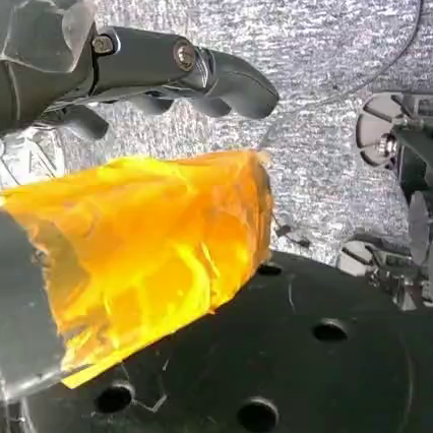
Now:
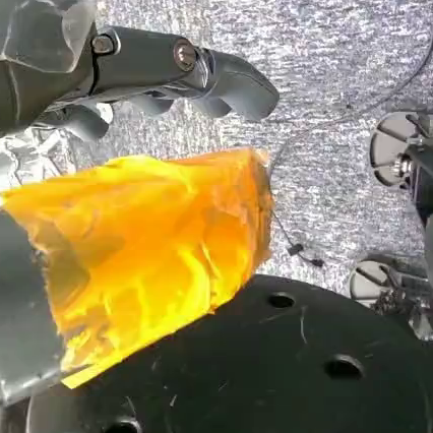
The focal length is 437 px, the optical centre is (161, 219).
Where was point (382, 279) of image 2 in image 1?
[368, 258]
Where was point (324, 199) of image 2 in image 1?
[311, 180]
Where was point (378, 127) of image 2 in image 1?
[364, 108]
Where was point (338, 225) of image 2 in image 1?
[325, 205]
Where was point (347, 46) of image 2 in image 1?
[333, 26]
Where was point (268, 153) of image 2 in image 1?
[256, 136]
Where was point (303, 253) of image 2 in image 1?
[290, 234]
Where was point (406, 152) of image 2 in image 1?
[391, 133]
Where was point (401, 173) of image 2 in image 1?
[387, 153]
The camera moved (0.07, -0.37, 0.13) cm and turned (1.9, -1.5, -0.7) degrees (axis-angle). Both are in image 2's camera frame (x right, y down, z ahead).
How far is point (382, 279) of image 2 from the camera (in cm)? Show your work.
Match in image 1: (368, 258)
Lens distortion: small
Corrected for the turn = (368, 258) rotated by (-1.9, 1.5, 0.7) degrees = (382, 276)
Parallax in y = 276 - 279 = -3 px, too small to triangulate
Estimated depth ~ 57.7 cm
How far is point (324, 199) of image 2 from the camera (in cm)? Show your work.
Match in image 1: (311, 180)
Lens distortion: small
Corrected for the turn = (311, 180) rotated by (-1.9, 1.5, 0.7) degrees = (324, 196)
Parallax in y = 196 - 199 = -3 px, too small to triangulate
Estimated depth ~ 60.5 cm
